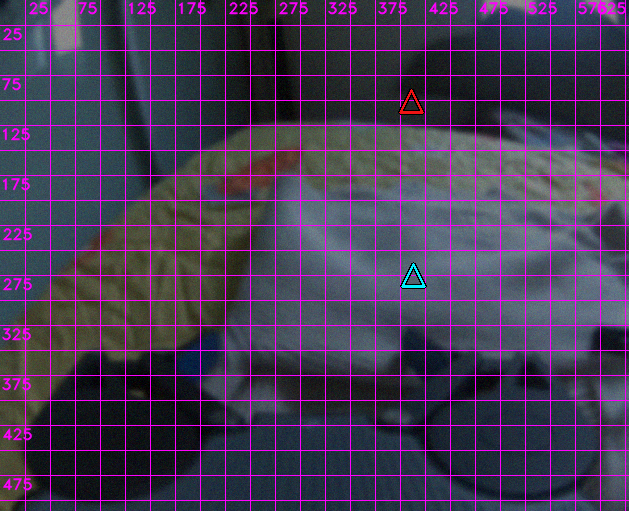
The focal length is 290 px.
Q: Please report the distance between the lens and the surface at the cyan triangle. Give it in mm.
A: 190
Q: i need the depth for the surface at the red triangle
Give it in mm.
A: 1185
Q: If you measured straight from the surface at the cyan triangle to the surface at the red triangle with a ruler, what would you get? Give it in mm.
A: 1318
